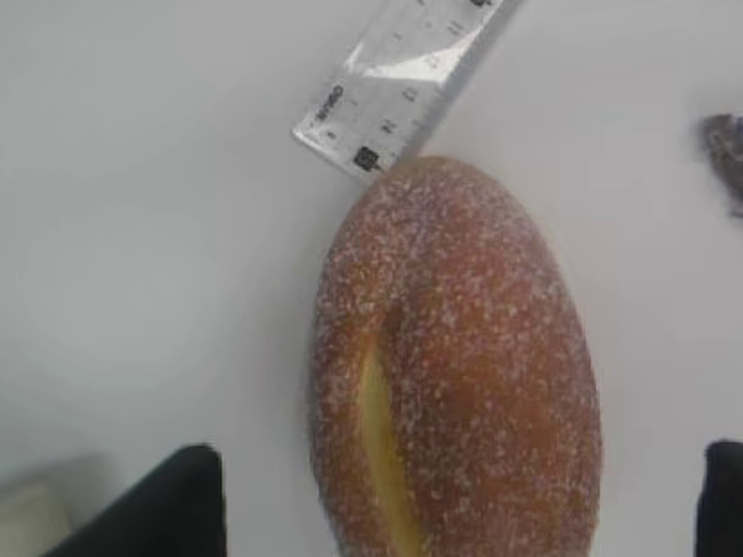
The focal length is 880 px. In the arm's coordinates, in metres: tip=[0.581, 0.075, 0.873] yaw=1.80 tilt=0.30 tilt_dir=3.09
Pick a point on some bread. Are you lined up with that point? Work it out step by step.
Bread: pixel (455, 428)
Spot straight below the gripper: (439, 420)
Error right in the image ≈ 0.003 m
Error up in the image ≈ -0.002 m
Image right, in the arm's axes = (cos(yaw), sin(yaw)) = (cos(1.80), sin(1.80)) = (-0.227, 0.974)
Image up, in the arm's axes = (-sin(yaw), cos(yaw)) = (-0.974, -0.227)
Move = error right × image right + error up × image up = 0.003 × (-0.227, 0.974) + (-0.002) × (-0.974, -0.227) = (0.001, 0.003) m
Goal = tip + move = (0.581, 0.075) + (0.001, 0.003) = (0.582, 0.078) m
Distance to move = √(0.001² + 0.003²) = 0.003 m
Lined up (within 0.02 m)? 0.003 < 0.02, so yes
